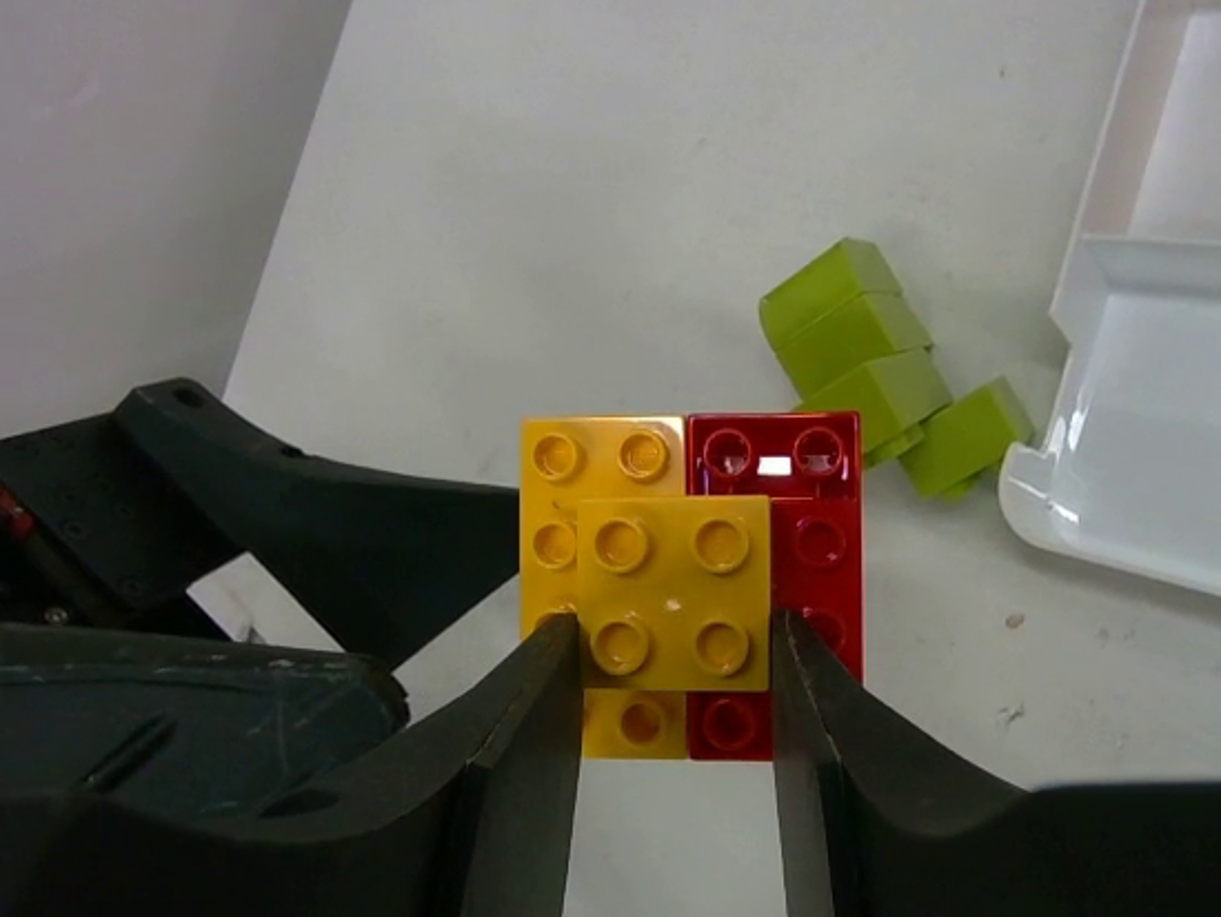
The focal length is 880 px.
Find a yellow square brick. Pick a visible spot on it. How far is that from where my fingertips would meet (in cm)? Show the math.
Where the fingertips would meet: pixel (679, 630), depth ~ 14.9 cm
Yellow square brick: pixel (673, 567), depth ~ 14.1 cm
Ahead = object depth - fingertip depth = 14.1 - 14.9 = -0.8 cm
Right of the fingertips ~ -0.1 cm
Down from the fingertips ~ -1.1 cm
Straight-line distance = sqrt(ahead**2 + right**2 + down**2) = sqrt((-0.8)**2 + (-0.1)**2 + (-1.1)**2) = 1.4 cm
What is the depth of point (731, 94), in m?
0.344
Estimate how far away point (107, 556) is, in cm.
20.7
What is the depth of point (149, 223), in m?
0.578
